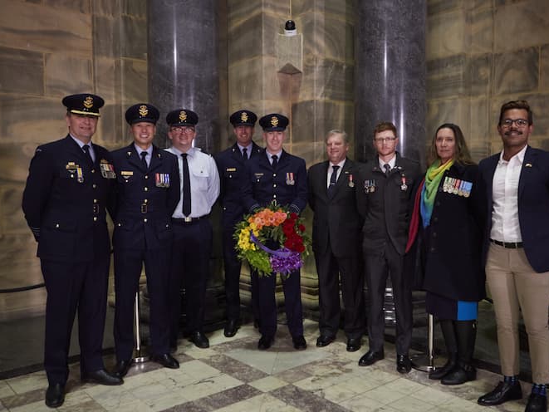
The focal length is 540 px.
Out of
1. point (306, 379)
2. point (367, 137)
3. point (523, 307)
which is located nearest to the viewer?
point (523, 307)

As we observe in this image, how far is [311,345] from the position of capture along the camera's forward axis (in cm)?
511

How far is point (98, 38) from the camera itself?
21.4 ft

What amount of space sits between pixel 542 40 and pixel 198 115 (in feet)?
12.8

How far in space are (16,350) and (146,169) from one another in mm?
2142

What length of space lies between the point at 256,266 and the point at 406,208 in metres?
1.37

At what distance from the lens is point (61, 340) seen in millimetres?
3978

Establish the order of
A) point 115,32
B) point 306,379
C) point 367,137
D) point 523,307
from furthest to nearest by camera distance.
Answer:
point 115,32 → point 367,137 → point 306,379 → point 523,307

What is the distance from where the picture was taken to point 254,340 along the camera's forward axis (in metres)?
5.24

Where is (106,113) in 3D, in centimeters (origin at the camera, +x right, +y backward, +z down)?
(-202, -657, -112)

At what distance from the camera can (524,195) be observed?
3.42m

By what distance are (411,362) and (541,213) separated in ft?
5.63

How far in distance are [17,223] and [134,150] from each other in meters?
2.46

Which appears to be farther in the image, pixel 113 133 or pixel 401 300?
pixel 113 133

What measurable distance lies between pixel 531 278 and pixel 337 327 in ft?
7.14

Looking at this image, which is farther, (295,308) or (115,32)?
(115,32)

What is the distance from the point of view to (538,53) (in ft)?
19.3

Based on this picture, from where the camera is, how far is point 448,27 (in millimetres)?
6376

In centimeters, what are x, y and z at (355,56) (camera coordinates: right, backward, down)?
(89, -584, -163)

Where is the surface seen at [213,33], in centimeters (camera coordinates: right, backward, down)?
(-65, -580, -185)

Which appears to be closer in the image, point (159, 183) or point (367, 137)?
point (159, 183)

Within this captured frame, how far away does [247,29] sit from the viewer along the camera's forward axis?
6621 mm

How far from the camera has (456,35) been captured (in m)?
6.32
